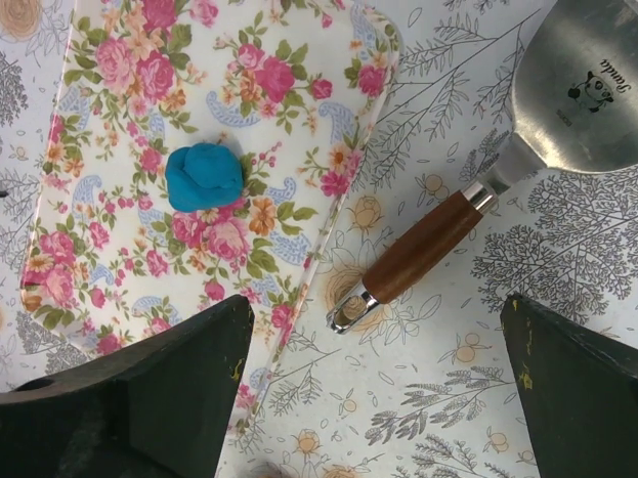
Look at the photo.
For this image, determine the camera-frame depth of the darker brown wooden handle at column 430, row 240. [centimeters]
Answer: 24.6
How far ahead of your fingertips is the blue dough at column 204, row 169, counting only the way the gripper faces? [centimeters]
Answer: 12.1
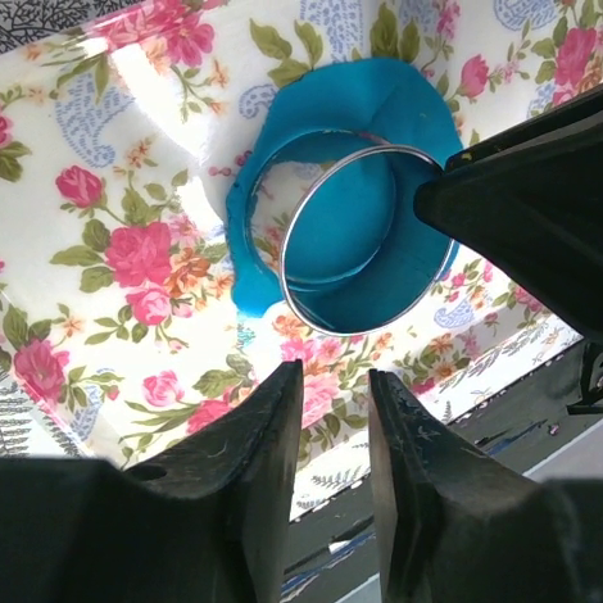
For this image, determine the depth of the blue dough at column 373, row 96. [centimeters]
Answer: 20.2
